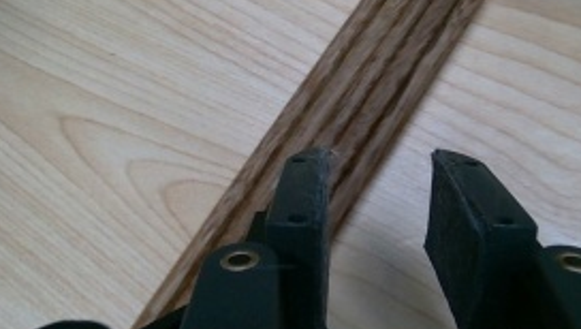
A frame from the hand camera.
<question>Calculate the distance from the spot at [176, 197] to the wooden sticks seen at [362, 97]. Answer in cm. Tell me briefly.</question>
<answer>roughly 6.2 centimeters</answer>
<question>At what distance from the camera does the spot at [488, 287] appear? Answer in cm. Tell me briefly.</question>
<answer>7.1 centimeters.</answer>
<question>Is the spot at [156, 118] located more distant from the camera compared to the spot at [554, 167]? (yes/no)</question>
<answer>yes</answer>
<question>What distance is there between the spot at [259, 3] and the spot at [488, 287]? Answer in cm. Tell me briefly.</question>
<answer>~13.2 centimeters</answer>
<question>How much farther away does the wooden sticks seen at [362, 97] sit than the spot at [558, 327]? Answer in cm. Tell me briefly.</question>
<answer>It's 8.3 centimeters deeper.</answer>
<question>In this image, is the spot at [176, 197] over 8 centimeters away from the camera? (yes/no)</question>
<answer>yes</answer>
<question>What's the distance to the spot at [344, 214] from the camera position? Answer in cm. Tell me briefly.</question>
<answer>Roughly 12.9 centimeters from the viewpoint.</answer>
